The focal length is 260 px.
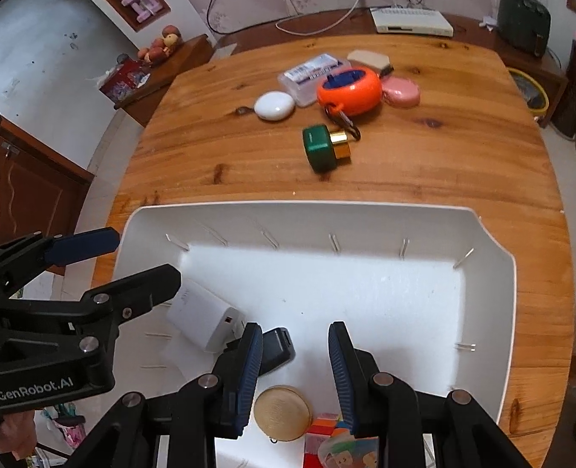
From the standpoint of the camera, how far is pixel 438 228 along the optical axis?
0.16 metres

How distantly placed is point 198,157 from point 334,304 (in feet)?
0.89

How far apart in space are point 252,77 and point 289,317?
1.241ft

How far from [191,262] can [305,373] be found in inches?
6.71

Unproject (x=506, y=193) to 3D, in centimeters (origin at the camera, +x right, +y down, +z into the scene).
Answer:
(22.4, -5.0, 20.1)

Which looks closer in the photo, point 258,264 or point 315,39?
point 258,264

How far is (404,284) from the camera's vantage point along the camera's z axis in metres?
0.21

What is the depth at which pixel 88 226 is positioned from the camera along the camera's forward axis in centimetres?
159.3

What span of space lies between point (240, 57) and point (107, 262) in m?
0.44

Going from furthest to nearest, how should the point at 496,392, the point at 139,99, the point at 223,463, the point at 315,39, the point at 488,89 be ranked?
the point at 139,99, the point at 315,39, the point at 488,89, the point at 223,463, the point at 496,392

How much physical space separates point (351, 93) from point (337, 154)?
7.2cm

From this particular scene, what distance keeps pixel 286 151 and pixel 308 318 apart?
18.8 centimetres

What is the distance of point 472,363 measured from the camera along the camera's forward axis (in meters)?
0.14

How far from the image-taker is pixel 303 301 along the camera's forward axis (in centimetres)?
22.9

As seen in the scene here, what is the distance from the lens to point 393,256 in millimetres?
216

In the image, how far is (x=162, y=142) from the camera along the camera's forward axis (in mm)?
396

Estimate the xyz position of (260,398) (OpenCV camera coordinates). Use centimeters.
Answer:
(-2.5, 14.2, 19.5)

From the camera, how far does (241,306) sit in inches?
9.67

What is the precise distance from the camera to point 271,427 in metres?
0.18

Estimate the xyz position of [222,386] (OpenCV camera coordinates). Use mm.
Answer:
(-22, 49, 73)

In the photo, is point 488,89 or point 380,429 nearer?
point 380,429

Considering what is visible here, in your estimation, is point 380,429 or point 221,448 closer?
point 380,429

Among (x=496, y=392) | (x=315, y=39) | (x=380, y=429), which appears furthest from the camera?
(x=315, y=39)
